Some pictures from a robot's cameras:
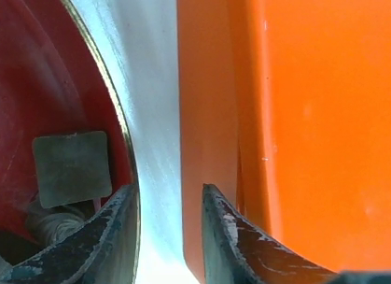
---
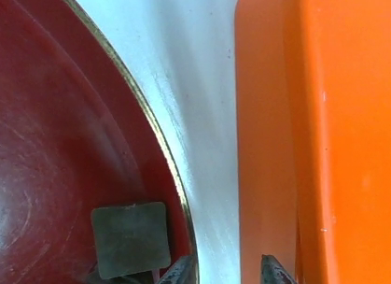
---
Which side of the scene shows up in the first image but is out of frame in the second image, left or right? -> Right
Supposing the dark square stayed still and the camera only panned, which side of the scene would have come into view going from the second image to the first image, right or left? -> Right
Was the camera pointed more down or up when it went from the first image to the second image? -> Up
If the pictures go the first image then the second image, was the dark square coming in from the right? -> No
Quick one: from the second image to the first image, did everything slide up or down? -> Up
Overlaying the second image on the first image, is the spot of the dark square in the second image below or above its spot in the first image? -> Below
